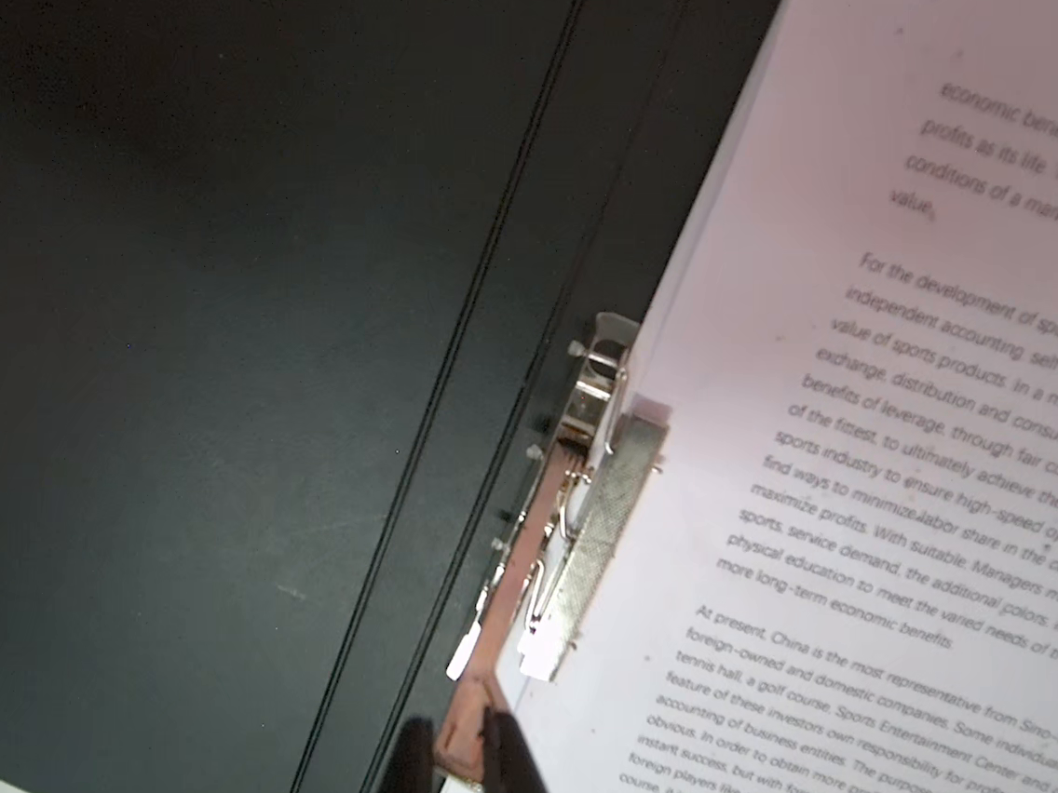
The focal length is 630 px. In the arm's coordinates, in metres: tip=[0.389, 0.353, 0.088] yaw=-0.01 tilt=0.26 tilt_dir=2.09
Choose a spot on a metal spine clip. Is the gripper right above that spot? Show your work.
Metal spine clip: at (588, 515)
Where the gripper would land: (457, 687)
Offset right in the image ≈ 0.026 m
Offset up in the image ≈ 0.006 m
Image right, in the arm's axes = (cos(yaw), sin(yaw)) = (cos(-0.01), sin(-0.01)) = (1.000, -0.010)
Image up, in the arm's axes = (-sin(yaw), cos(yaw)) = (0.010, 1.000)
Move = offset right · image right + offset up · image up = 0.026 · (1.000, -0.010) + 0.006 · (0.010, 1.000) = (0.026, 0.006) m
New position = tip + move = (0.389, 0.353) + (0.026, 0.006) = (0.415, 0.359) m
Length of the move = √(0.026² + 0.006²) = 0.027 m
Lined up (within 0.02 m)? 0.027 ≥ 0.02, so no
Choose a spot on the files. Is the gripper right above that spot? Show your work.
Files: at (993, 515)
Where the gripper would land: (457, 687)
Offset right in the image ≈ 0.119 m
Offset up in the image ≈ 0.011 m
Image right, in the arm's axes = (cos(yaw), sin(yaw)) = (cos(-0.01), sin(-0.01)) = (1.000, -0.010)
Image up, in the arm's axes = (-sin(yaw), cos(yaw)) = (0.010, 1.000)
Move = offset right · image right + offset up · image up = 0.119 · (1.000, -0.010) + 0.011 · (0.010, 1.000) = (0.119, 0.010) m
New position = tip + move = (0.389, 0.353) + (0.119, 0.010) = (0.508, 0.363) m
Length of the move = √(0.119² + 0.010²) = 0.119 m
Lined up (within 0.02 m)? 0.119 ≥ 0.02, so no
